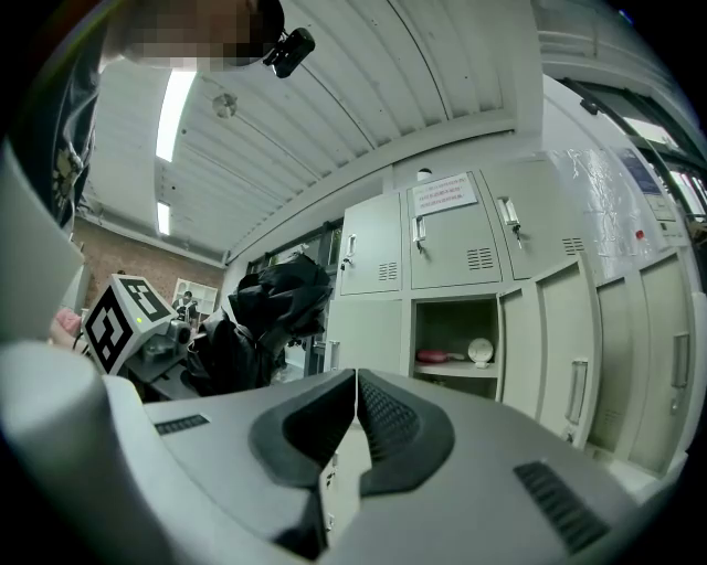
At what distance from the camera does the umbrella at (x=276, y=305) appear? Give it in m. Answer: 0.15 meters
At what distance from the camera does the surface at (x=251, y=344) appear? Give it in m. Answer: 0.13 meters
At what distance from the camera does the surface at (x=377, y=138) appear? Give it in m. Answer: 1.26 meters
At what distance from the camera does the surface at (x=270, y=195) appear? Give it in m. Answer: 2.02 meters
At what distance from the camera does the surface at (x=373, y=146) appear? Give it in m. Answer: 1.34 meters
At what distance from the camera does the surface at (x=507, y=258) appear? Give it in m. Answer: 0.36 meters
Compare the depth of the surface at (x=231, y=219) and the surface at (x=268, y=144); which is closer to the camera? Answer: the surface at (x=268, y=144)
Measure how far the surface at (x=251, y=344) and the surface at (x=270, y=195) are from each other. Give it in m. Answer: 2.55 meters
